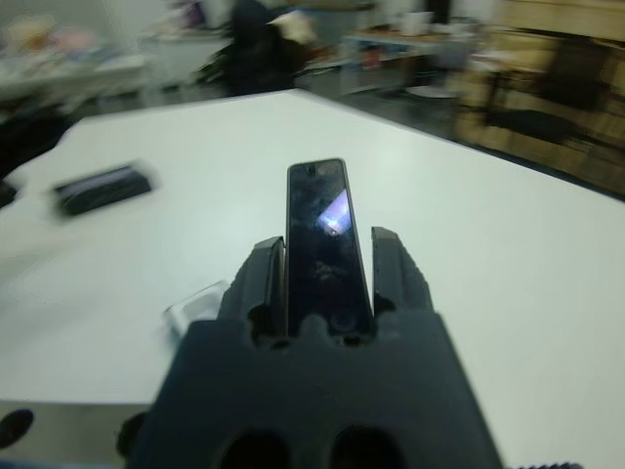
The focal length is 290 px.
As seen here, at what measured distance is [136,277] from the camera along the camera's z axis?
273mm

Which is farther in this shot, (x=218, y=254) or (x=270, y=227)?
(x=270, y=227)

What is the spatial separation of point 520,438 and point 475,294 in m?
0.122

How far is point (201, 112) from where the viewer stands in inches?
26.45

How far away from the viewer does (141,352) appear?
215 millimetres

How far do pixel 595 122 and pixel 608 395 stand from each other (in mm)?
2346

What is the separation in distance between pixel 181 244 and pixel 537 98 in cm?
255.8

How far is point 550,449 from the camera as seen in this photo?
0.594 ft

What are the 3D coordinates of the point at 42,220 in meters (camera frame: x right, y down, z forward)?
(-0.330, -0.036, 0.335)

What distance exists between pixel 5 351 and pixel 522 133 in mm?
2338

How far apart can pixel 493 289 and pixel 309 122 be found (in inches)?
20.58

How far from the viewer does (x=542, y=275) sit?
0.983ft

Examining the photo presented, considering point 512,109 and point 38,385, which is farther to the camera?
point 512,109

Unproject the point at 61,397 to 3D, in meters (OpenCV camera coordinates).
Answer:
(-0.172, 0.096, 0.186)

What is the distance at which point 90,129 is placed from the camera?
572 mm

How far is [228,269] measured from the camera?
11.29 inches

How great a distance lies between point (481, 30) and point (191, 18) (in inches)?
101.27

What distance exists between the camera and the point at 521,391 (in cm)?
20.9

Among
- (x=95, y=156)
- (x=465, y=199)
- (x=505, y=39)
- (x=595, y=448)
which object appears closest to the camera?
(x=595, y=448)

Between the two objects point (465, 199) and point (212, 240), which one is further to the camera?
point (465, 199)

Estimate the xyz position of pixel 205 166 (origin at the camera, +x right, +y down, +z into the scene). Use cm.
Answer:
(-18.5, -13.3, 45.9)

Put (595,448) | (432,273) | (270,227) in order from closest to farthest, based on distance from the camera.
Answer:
(595,448), (432,273), (270,227)

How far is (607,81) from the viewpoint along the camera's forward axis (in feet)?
5.425
